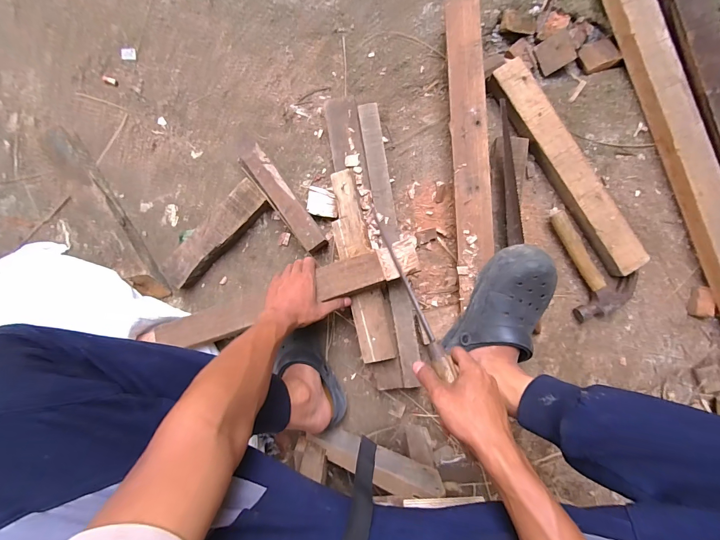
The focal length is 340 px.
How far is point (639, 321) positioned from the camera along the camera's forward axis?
68.0 centimetres

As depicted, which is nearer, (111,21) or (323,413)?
(323,413)

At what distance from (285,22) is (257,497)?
0.800 meters

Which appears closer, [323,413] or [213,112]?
[323,413]

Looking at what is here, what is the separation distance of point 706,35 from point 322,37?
26.95 inches

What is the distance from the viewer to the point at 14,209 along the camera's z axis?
2.399 ft

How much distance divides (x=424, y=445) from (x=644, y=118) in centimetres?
74.1

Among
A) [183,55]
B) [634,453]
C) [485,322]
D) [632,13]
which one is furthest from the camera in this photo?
[183,55]

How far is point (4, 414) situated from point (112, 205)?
0.564m

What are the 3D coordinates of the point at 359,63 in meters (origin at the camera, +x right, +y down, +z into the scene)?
(0.000, -0.408, 0.678)

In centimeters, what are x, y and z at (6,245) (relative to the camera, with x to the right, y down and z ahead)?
(-76.0, -5.2, 73.6)

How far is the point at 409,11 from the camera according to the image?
673mm

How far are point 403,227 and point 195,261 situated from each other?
0.413 metres

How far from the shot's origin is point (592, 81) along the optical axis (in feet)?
2.172

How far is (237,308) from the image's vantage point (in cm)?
62.5

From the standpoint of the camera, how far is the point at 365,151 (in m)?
0.639

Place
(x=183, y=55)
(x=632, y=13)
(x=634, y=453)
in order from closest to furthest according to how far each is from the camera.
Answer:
(x=634, y=453), (x=632, y=13), (x=183, y=55)

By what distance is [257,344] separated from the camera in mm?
405

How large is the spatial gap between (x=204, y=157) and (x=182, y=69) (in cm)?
18.6

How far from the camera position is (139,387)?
1.060ft

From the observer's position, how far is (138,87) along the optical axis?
71.5 cm

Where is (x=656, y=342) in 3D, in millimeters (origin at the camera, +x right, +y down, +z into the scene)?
(587, 144, 679)
